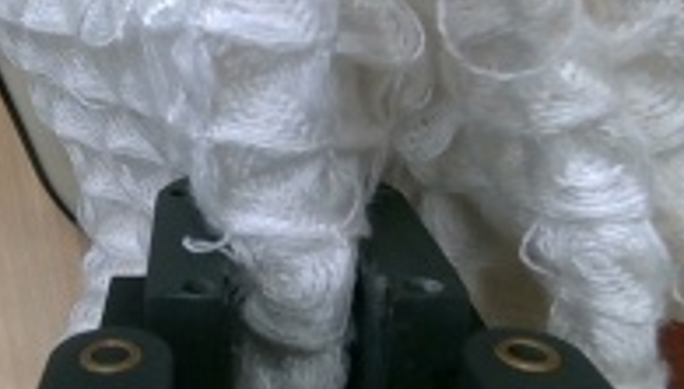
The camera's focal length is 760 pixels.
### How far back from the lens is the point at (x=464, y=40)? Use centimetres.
About 8.2 centimetres

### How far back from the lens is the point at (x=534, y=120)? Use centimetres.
About 8.5 centimetres

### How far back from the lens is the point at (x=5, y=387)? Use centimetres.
About 21.1 centimetres

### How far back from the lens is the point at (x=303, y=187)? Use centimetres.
About 8.2 centimetres

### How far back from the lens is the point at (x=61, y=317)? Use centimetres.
About 21.7 centimetres

